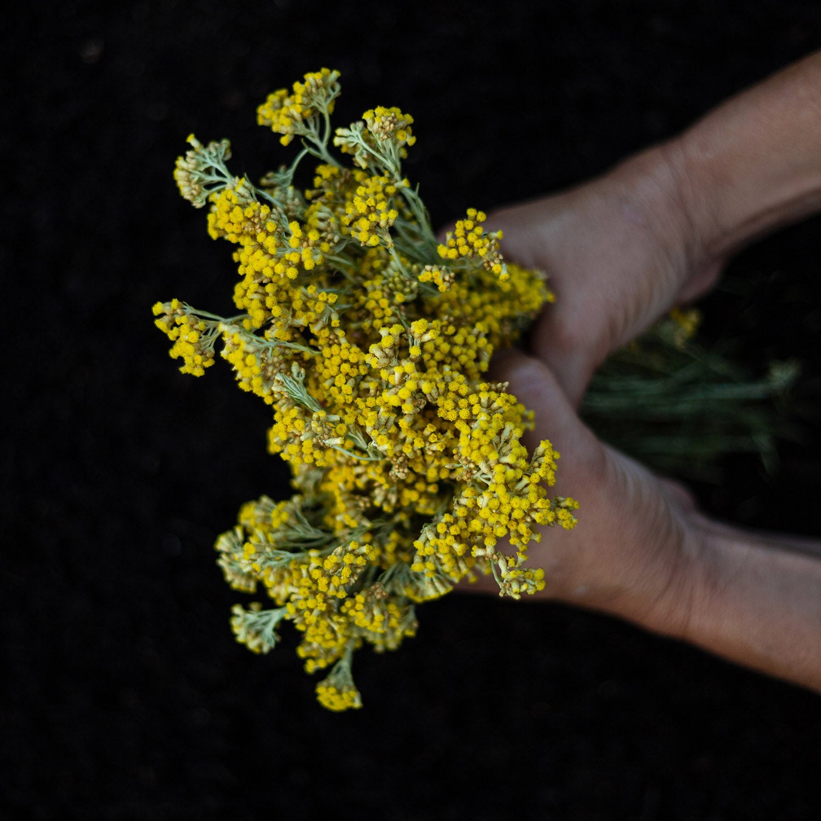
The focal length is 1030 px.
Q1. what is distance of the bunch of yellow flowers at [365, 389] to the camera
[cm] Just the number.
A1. 40.0

